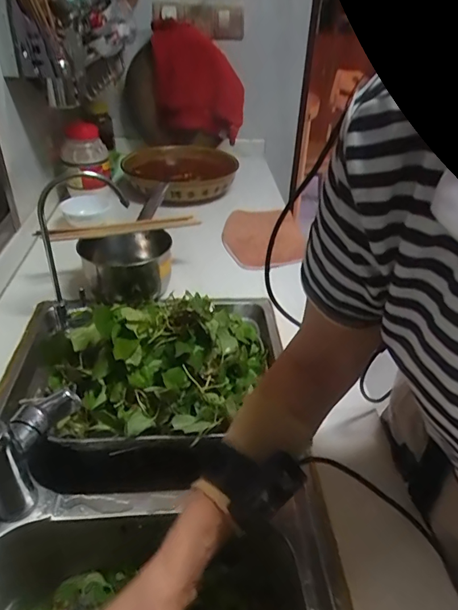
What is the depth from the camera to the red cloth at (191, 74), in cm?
132.4
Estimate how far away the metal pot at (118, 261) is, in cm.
80.4
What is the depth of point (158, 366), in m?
0.571
